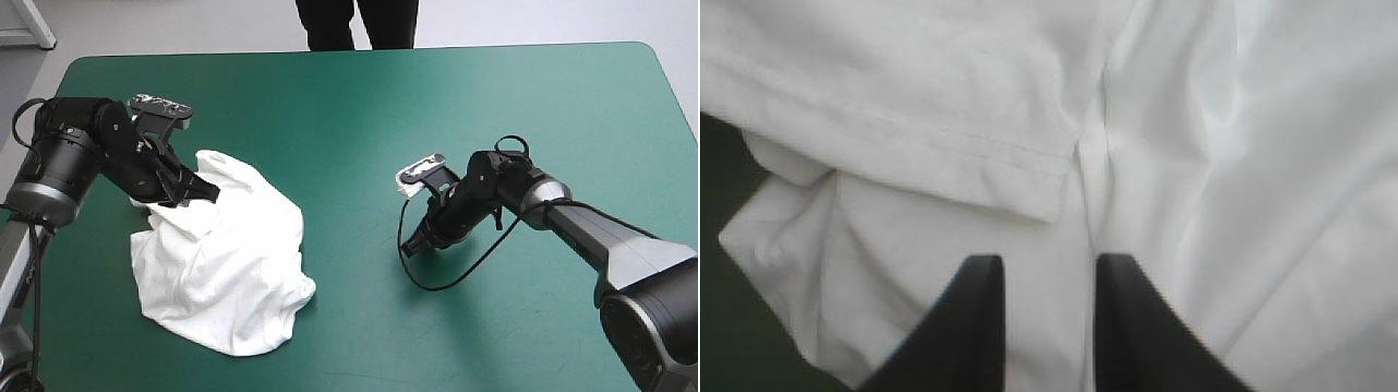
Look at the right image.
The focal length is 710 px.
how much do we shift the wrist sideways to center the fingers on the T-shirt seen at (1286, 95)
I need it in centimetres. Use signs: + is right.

7.9

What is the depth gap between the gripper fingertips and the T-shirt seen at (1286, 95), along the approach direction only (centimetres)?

12.5

